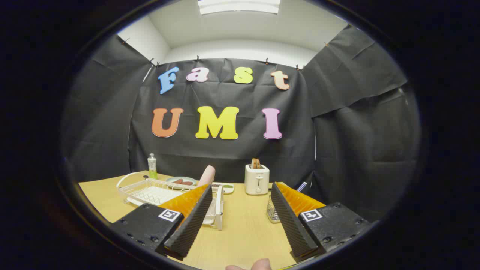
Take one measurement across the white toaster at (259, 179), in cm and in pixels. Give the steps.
Physical size: about 12.9 cm
Endpoints: (244, 179), (269, 179)
Size in pixels = 269 - 244 = 25 px
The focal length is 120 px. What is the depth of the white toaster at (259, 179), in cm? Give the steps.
Distance from the camera = focal length * physical size / size in pixels = 120 * 12.9 / 25 = 61.9 cm
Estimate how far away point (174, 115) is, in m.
0.917
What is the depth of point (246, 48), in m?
1.170
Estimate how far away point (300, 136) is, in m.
1.015
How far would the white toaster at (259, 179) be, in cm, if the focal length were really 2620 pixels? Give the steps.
Distance from the camera = focal length * physical size / size in pixels = 2620 * 12.9 / 25 = 1351.9 cm
